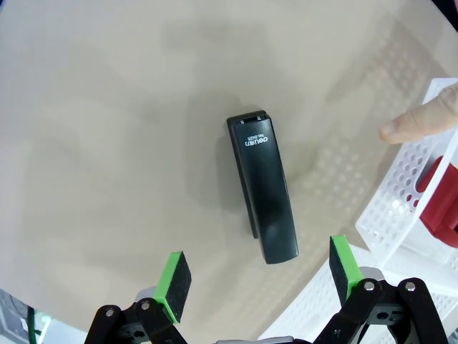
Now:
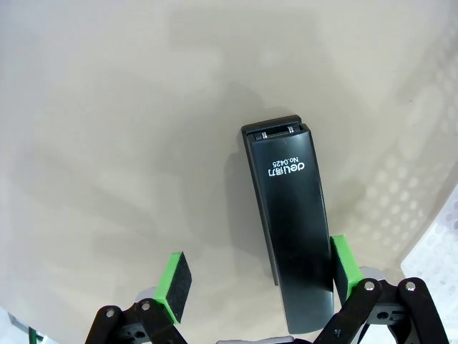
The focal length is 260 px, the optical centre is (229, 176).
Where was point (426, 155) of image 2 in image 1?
[364, 136]
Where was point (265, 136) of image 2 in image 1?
[242, 122]
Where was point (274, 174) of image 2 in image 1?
[249, 144]
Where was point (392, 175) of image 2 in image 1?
[336, 151]
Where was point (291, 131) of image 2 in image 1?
[259, 119]
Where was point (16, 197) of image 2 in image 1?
[43, 179]
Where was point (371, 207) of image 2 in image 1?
[322, 175]
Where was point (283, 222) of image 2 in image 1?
[256, 175]
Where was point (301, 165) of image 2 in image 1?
[265, 138]
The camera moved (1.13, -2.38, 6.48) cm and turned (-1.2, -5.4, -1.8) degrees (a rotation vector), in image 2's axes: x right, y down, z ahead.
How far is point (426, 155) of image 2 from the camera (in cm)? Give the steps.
In image 1: (364, 136)
Lens distortion: too large to triangulate
Estimated depth ≈ 14.6 cm
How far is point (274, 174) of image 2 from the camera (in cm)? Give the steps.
In image 1: (249, 144)
Lens distortion: small
Without the rotation = (249, 144) rotated by (1.2, 5.4, 1.8) degrees = (275, 139)
Disparity in y = 139 - 174 = -35 px
Pixels from centre = 139 - 176 = -37 px
Depth = (focal length · move down - pixels from centre · move ahead) / disparity = (260 · (-2.38) - (-37) · 6.48) / (-35) = (-618.8 - (-239.76)) / (-35) = -379.04 / (-35) = 10.8 cm
